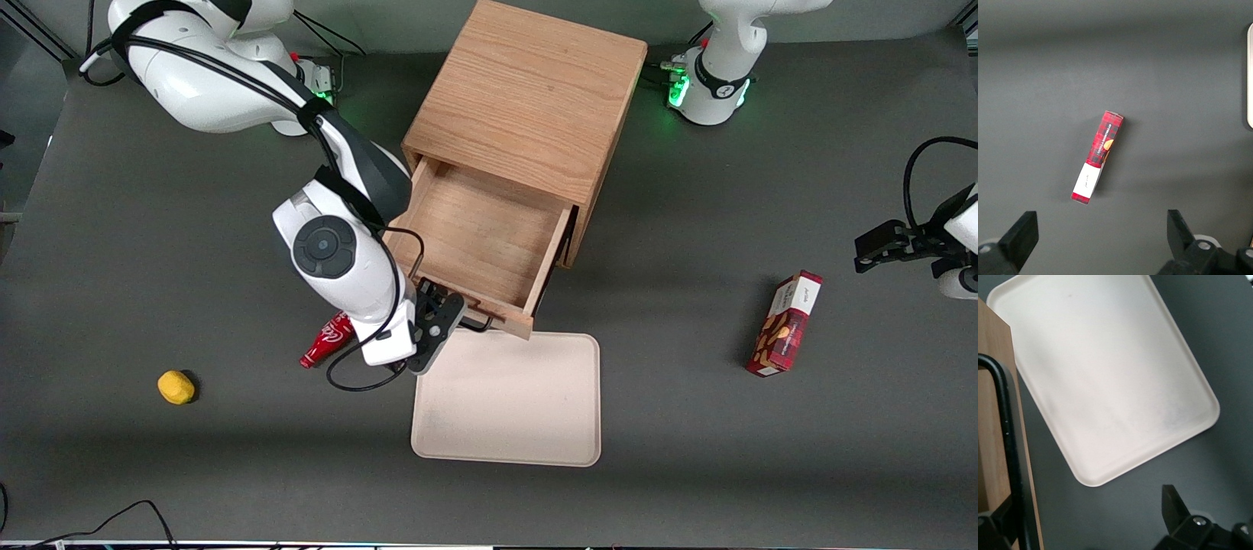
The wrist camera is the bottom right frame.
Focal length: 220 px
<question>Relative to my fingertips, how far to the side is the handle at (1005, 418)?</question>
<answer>left 4.5 cm</answer>
